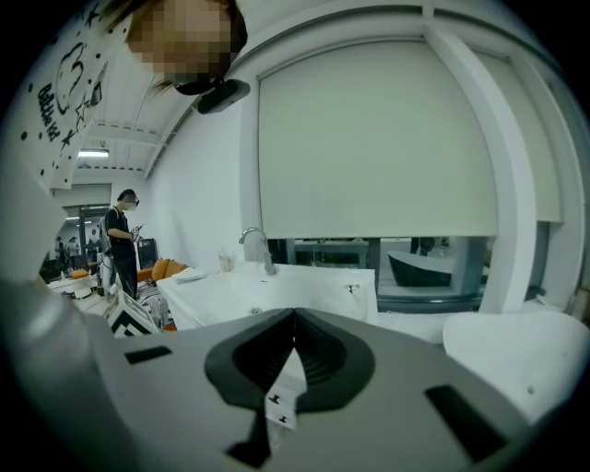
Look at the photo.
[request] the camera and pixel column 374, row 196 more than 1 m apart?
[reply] no
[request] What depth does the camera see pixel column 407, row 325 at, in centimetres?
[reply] The camera is 58.2 cm from pixel column 407, row 325.
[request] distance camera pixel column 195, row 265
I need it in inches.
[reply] It's 50.0 in away.
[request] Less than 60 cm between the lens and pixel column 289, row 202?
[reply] no
